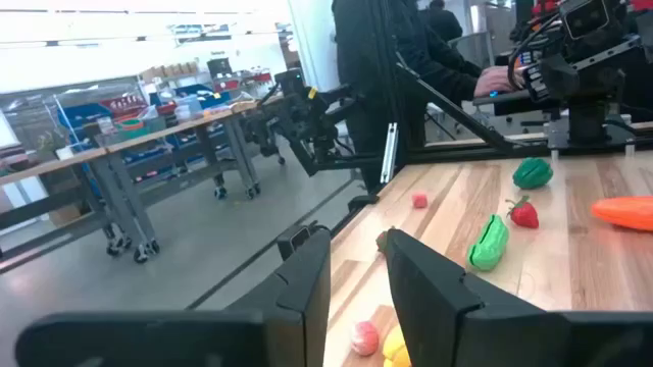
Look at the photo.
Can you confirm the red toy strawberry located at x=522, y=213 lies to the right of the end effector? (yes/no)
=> Yes
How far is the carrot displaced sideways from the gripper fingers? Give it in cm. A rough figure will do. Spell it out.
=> Thirty-three centimetres right
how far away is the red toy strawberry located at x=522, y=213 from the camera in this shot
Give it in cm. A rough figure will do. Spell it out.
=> Forty-four centimetres
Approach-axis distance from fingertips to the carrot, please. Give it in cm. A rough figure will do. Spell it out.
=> Twenty-five centimetres
